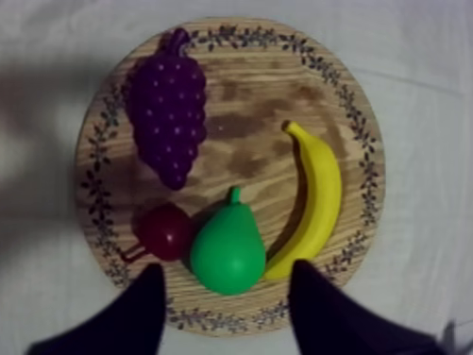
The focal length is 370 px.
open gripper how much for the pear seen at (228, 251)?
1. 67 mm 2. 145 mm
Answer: 1.
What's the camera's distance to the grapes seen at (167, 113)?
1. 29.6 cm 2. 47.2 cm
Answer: 1.
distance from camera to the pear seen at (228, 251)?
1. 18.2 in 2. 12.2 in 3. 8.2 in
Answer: 2.
